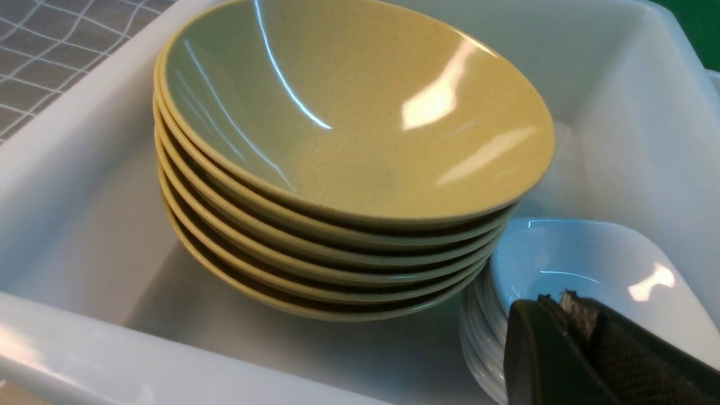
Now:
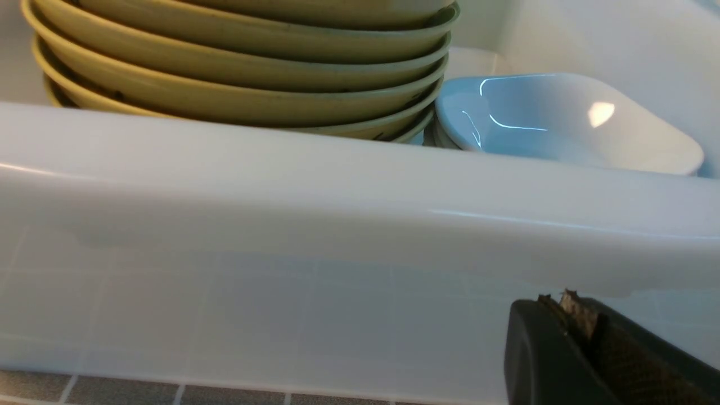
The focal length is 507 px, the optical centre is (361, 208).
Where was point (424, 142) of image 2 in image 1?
[472, 277]
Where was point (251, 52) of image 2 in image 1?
[337, 242]
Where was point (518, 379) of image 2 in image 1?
on the gripper
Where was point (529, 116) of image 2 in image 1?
[574, 261]
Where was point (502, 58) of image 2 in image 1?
[574, 135]
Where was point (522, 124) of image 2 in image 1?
[566, 267]
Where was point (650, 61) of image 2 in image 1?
[704, 226]
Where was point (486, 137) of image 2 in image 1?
[530, 279]
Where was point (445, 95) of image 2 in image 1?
[499, 241]
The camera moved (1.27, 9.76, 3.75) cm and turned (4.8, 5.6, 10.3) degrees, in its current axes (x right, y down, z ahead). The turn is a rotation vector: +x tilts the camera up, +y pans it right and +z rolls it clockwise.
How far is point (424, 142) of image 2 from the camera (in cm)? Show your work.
In image 1: (472, 277)
Lens distortion: small
With the camera's turn undone = (472, 277) rotated by (-4.8, -5.6, -10.3) degrees = (437, 302)
Disparity in y = 302 - 142 = 160 px
Pixels from centre = 302 - 208 = 94 px
Depth = (focal length * move down - pixels from centre * move ahead) / disparity = (507 * 9.76 - 94 * 3.75) / 160 = (4948.32 - 352.5) / 160 = 4595.82 / 160 = 28.7 cm
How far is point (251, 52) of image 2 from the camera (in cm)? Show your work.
In image 1: (337, 242)
Lens distortion: small
With the camera's turn undone = (337, 242) rotated by (-4.8, -5.6, -10.3) degrees = (297, 294)
Disparity in y = 294 - 52 = 242 px
Pixels from centre = 294 - 208 = 86 px
Depth = (focal length * move down - pixels from centre * move ahead) / disparity = (507 * 9.76 - 86 * 3.75) / 242 = (4948.32 - 322.5) / 242 = 4625.82 / 242 = 19.1 cm
